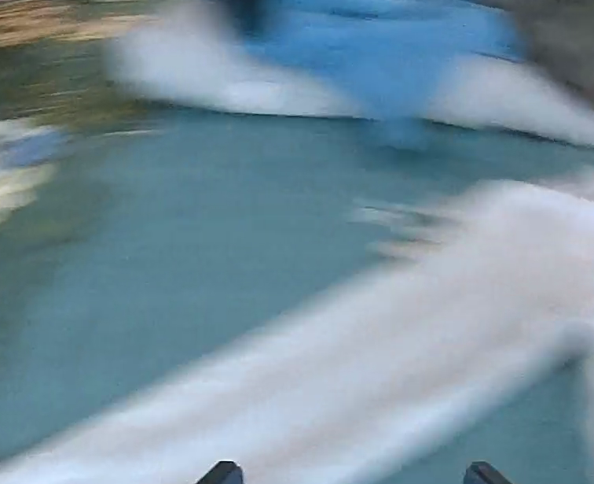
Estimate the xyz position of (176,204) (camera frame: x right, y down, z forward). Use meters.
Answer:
(-0.089, -0.029, 0.428)

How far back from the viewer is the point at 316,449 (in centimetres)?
26.4

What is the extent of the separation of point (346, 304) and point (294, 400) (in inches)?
3.05

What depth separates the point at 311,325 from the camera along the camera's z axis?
33.3cm

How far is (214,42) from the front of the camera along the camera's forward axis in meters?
0.501

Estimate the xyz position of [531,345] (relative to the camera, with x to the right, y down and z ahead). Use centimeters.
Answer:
(13.2, 5.7, 31.0)

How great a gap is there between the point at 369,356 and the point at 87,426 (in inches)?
6.10

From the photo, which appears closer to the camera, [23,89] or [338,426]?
[338,426]

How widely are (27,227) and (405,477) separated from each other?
12.59 inches

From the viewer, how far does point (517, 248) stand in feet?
1.261

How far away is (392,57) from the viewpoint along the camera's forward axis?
457 mm

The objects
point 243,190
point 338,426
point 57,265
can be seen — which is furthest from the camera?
point 243,190

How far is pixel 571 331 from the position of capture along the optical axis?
32.0 centimetres

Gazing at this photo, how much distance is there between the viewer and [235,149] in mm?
488

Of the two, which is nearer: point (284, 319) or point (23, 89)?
point (284, 319)

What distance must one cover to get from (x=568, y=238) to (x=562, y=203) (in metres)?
0.035

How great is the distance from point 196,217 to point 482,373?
226 mm

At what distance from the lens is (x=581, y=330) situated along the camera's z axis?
32.2 centimetres

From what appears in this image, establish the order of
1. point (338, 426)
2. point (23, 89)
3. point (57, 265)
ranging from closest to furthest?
1. point (338, 426)
2. point (57, 265)
3. point (23, 89)

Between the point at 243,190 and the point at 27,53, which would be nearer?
the point at 243,190

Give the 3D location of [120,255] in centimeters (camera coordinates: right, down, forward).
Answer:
(-11.9, 0.7, 38.4)

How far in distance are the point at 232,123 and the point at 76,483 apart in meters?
0.349

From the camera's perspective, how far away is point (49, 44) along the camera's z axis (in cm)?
70.8
